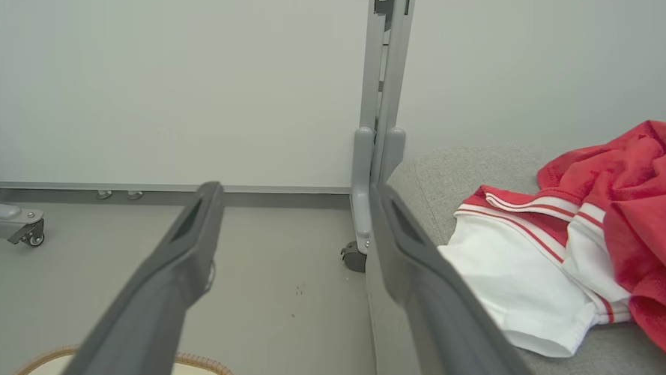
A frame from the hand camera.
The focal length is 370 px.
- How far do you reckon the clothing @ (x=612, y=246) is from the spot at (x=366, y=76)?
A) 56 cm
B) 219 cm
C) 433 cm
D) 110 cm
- A) 56 cm
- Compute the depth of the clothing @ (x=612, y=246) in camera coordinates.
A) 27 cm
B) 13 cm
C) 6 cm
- A) 27 cm
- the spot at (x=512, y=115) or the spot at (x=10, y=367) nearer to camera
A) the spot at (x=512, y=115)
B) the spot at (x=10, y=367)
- B) the spot at (x=10, y=367)
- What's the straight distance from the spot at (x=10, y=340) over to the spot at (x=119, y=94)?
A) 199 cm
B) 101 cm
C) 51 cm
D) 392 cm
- C) 51 cm
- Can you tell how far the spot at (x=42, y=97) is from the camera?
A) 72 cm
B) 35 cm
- A) 72 cm
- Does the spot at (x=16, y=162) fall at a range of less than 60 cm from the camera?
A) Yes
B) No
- B) No
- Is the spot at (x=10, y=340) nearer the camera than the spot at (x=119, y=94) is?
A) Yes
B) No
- A) Yes
